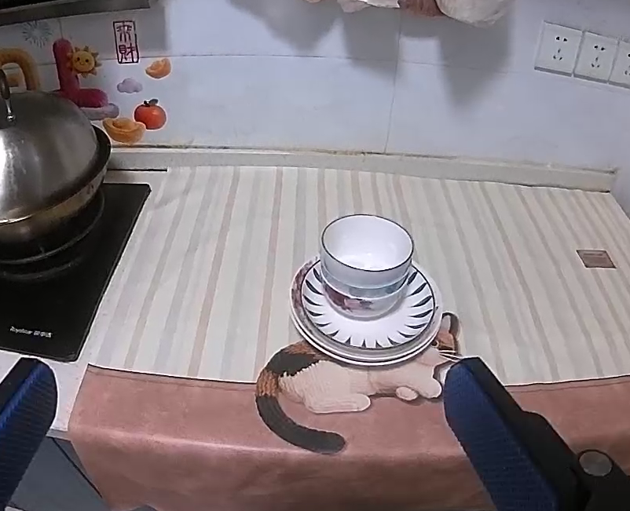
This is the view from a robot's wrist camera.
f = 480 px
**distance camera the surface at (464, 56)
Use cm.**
approx. 75.8cm

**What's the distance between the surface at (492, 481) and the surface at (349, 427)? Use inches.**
approx. 18.2in

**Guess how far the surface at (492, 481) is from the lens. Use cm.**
approx. 9.2cm

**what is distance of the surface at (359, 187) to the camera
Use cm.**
approx. 87.1cm

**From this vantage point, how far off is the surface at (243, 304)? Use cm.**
approx. 65.7cm

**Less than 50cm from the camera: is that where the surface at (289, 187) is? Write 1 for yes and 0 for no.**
0

